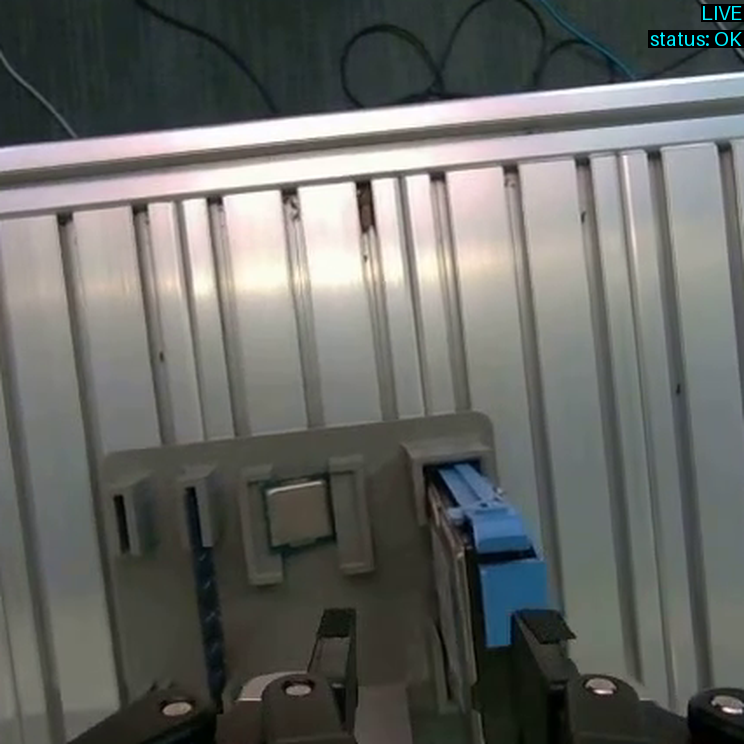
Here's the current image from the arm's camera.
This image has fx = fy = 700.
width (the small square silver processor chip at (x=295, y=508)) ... 3.2 cm
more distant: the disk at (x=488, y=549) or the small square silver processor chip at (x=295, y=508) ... the small square silver processor chip
